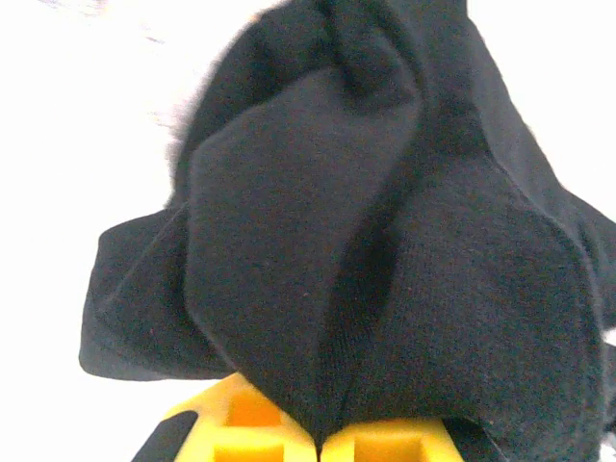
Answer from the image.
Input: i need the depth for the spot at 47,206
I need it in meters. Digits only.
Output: 0.179
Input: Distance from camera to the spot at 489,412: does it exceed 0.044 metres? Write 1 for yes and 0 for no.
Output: 1
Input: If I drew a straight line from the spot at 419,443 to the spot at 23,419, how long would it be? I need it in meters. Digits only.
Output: 0.219
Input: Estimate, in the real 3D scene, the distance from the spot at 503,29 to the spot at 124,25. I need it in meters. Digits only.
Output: 0.273
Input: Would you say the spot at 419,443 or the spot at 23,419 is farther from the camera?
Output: spot at 23,419
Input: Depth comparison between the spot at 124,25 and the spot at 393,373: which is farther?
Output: spot at 124,25
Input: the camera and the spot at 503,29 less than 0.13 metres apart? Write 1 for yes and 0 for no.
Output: 0
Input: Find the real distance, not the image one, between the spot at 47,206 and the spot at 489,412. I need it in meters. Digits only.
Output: 0.199
